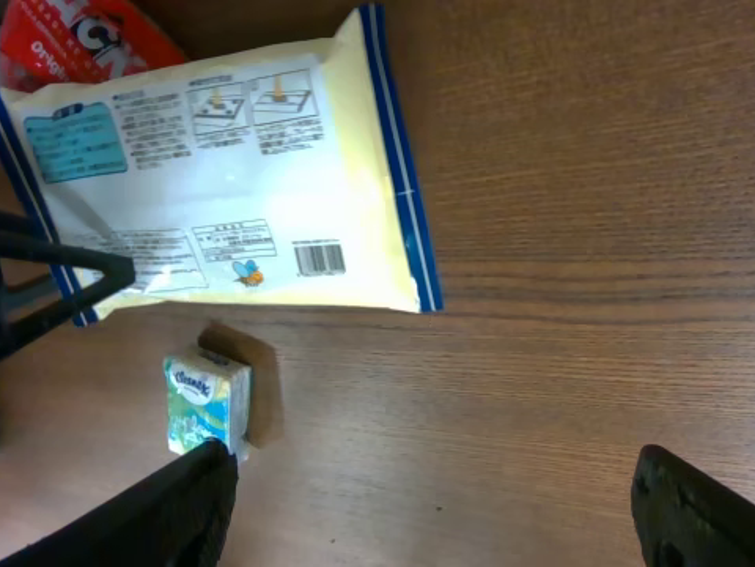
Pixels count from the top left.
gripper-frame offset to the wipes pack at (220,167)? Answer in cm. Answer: The arm brings its fingertips to the wipes pack at (220,167) by translating the gripper 10.1 centimeters left, 2.0 centimeters up and 16.9 centimeters forward.
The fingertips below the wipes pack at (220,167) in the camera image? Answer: Yes.
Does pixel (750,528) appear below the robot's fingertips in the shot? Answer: Yes.
